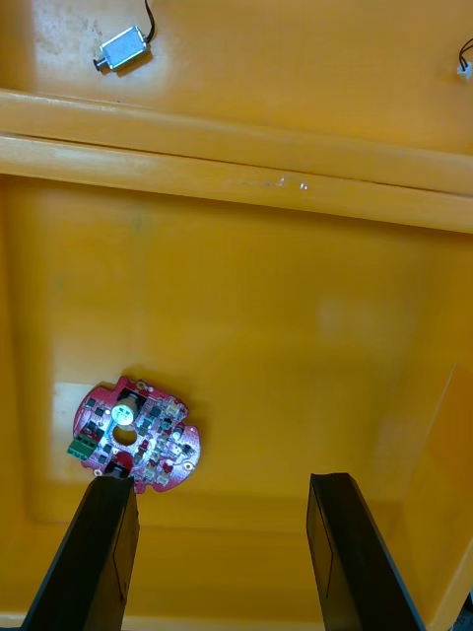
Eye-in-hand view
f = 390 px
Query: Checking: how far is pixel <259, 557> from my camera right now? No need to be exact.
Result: Maybe 30 cm.
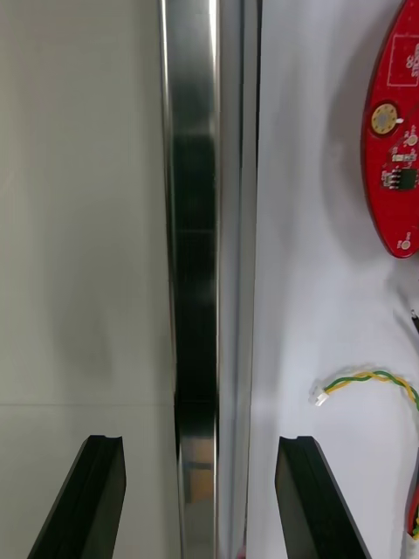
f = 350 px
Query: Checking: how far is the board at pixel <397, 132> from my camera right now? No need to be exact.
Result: Maybe 8 cm.
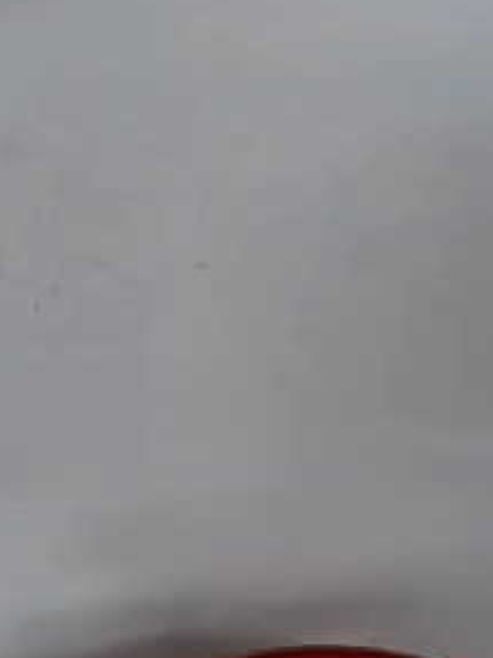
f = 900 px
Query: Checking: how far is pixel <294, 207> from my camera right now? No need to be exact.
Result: Maybe 12 cm.
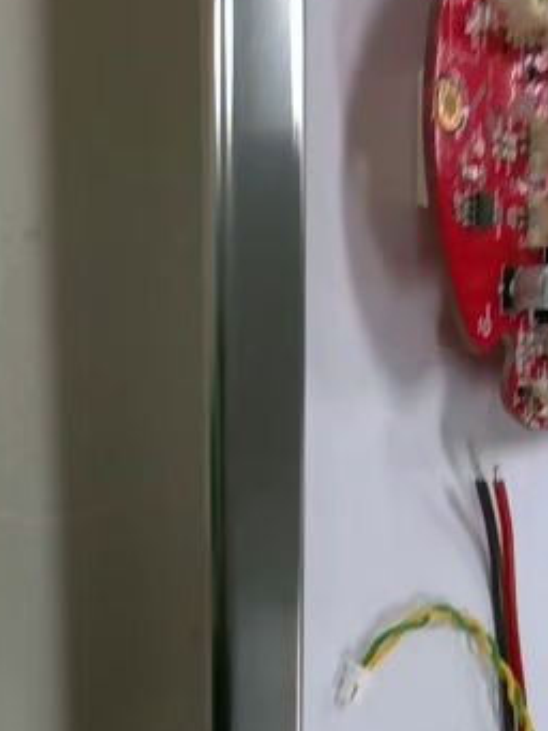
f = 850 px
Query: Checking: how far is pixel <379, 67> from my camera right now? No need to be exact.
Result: Maybe 13 cm.
